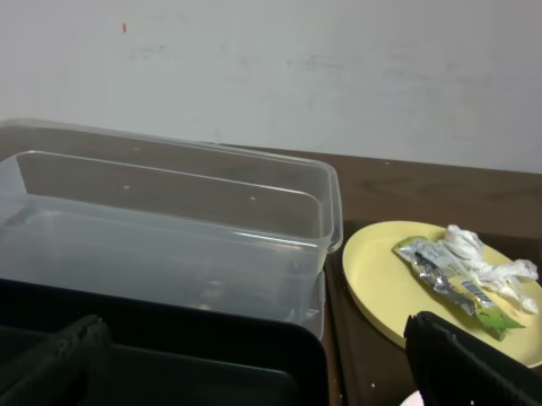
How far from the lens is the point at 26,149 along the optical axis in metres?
0.35

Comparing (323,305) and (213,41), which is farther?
(213,41)

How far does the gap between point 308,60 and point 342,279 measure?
33.7cm

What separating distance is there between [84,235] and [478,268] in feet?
1.16

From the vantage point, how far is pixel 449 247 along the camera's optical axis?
1.241ft

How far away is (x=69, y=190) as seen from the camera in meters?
0.38

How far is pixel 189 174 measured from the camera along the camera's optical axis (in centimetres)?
35.7

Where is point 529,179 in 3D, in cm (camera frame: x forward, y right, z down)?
(62.1, 42.7, -3.8)

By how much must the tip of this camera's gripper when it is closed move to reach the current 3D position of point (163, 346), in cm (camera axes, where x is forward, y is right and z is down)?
(16.9, -7.4, 7.1)

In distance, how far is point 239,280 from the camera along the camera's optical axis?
25.7 cm

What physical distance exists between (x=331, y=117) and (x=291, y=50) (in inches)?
4.76

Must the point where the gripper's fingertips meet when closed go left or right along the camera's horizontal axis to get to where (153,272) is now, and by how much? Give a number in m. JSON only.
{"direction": "left", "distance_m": 0.082}

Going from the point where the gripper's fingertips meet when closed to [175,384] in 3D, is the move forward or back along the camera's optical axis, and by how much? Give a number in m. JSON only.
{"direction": "forward", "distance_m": 0.151}

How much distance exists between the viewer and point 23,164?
13.94 inches

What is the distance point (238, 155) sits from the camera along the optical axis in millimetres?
338

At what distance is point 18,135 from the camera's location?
0.34m

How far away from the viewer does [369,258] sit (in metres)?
0.38

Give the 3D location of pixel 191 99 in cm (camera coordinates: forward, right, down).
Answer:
(56.3, -12.4, -16.0)

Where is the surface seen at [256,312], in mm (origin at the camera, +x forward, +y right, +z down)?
(278, -11, 83)

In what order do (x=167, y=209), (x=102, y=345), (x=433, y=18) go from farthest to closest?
(x=433, y=18)
(x=167, y=209)
(x=102, y=345)

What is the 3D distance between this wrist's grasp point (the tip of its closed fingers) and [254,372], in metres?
0.19

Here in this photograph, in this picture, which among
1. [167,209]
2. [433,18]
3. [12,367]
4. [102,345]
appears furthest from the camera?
[433,18]

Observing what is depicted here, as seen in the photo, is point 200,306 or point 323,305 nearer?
point 200,306

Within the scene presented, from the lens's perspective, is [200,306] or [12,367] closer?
[12,367]

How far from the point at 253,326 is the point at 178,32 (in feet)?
1.43

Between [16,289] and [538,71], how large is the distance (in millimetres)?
702

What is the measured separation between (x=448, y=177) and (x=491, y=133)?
0.10 meters
